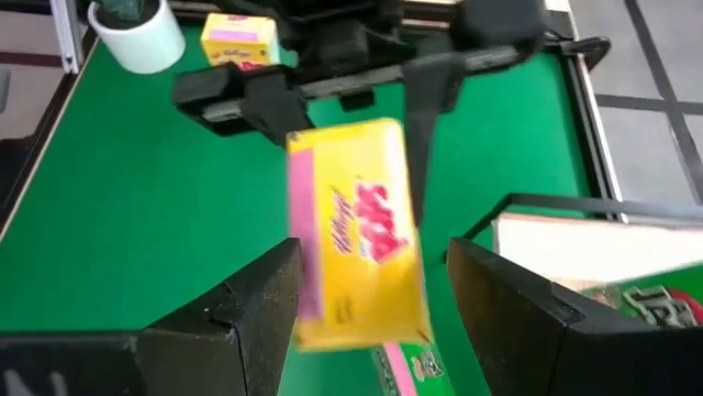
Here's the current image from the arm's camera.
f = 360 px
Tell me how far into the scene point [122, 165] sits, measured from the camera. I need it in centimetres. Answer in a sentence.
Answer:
It's roughly 45.4 centimeters from the lens.
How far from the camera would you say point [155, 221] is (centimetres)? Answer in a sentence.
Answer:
The depth is 42.6 centimeters.
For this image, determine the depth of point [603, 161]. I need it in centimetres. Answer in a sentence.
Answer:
It's roughly 46.9 centimeters from the lens.
